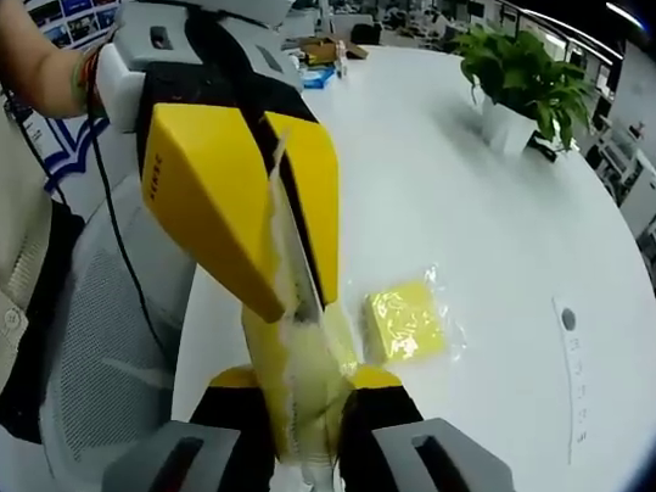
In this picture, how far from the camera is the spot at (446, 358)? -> about 0.271 m
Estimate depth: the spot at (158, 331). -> about 0.290 m
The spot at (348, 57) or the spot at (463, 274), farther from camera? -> the spot at (348, 57)
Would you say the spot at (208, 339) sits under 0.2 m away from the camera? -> no
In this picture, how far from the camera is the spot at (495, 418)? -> about 0.215 m
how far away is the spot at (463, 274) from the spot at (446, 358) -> about 0.126 m
